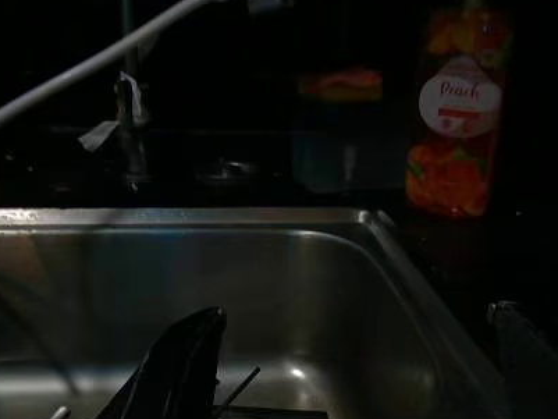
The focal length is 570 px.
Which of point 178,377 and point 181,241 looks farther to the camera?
point 181,241

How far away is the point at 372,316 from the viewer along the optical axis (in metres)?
0.567

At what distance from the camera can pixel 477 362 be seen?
0.360 metres

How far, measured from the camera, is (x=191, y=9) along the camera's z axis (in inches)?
20.69

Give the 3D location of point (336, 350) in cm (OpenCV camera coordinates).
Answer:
(6.5, 16.2, 64.5)

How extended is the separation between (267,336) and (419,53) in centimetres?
36.5

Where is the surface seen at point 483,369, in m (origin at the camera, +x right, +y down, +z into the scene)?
(0.131, 0.102, 0.351)

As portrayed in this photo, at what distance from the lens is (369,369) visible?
57.0cm

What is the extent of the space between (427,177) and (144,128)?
1.062 ft

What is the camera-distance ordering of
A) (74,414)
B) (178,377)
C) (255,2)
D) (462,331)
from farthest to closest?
(74,414) → (255,2) → (462,331) → (178,377)

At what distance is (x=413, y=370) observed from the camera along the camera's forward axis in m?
0.442

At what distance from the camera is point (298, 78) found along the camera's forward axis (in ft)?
2.236

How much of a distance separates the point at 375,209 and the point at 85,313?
355mm

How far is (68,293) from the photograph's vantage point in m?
0.651

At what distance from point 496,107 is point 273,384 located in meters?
0.398

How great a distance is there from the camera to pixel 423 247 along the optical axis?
535mm

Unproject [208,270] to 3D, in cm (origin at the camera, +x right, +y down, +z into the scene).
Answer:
(-8.3, 7.0, 65.7)

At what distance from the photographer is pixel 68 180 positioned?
70.2 cm

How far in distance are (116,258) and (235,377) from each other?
0.202 metres

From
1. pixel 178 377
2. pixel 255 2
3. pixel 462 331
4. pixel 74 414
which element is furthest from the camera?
pixel 74 414

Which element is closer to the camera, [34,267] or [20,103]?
[20,103]

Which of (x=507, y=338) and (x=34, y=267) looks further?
(x=34, y=267)
